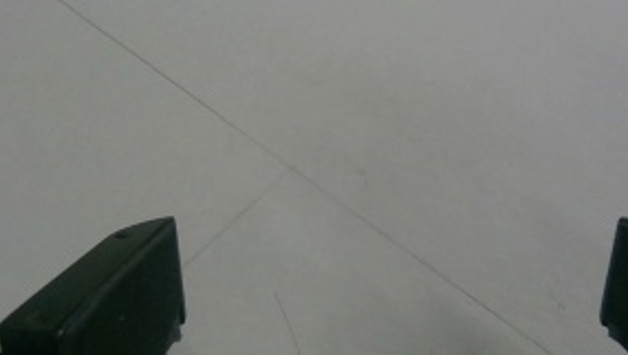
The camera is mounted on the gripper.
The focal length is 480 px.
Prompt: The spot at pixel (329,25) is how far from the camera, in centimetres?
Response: Roughly 20.3 cm

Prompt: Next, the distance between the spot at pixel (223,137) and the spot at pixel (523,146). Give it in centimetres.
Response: Roughly 10.6 cm

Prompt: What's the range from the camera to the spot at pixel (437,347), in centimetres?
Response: Roughly 12.8 cm

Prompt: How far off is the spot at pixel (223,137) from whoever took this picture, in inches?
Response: Roughly 6.8 in

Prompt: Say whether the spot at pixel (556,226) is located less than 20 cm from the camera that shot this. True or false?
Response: True

